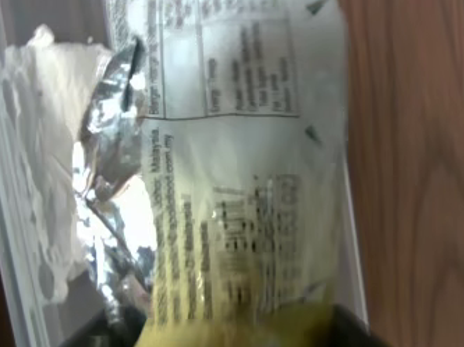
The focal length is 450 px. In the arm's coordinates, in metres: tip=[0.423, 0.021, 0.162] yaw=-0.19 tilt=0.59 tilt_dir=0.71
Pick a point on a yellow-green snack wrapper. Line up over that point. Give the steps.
Yellow-green snack wrapper: at (229, 156)
Where the gripper would land: (212, 329)
Offset right in the image ≈ -0.005 m (as if seen from straight overhead; perspective puts the point's pixel right of the landing spot)
Offset up in the image ≈ 0.036 m
Image right, in the arm's axes = (cos(yaw), sin(yaw)) = (cos(-0.19), sin(-0.19)) = (0.982, -0.189)
Image up, in the arm's axes = (-sin(yaw), cos(yaw)) = (0.189, 0.982)
Move = offset right × image right + offset up × image up = -0.005 × (0.982, -0.189) + 0.036 × (0.189, 0.982) = (0.002, 0.036) m
Goal = tip + move = (0.423, 0.021) + (0.002, 0.036) = (0.425, 0.057) m
Distance to move = √(0.002² + 0.036²) = 0.036 m
Lined up to begin with (within 0.02 m)? 0.036 ≥ 0.02, so no
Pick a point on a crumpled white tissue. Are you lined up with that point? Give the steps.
Crumpled white tissue: at (55, 99)
Where the gripper would land: (212, 329)
Offset right in the image ≈ -0.023 m
Offset up in the image ≈ 0.068 m
Image right, in the arm's axes = (cos(yaw), sin(yaw)) = (cos(-0.19), sin(-0.19)) = (0.982, -0.189)
Image up, in the arm's axes = (-sin(yaw), cos(yaw)) = (0.189, 0.982)
Move = offset right × image right + offset up × image up = -0.023 × (0.982, -0.189) + 0.068 × (0.189, 0.982) = (-0.010, 0.071) m
Goal = tip + move = (0.423, 0.021) + (-0.010, 0.071) = (0.413, 0.092) m
Distance to move = √((-0.010)² + 0.071²) = 0.072 m
Lined up (within 0.02 m)? 0.072 ≥ 0.02, so no
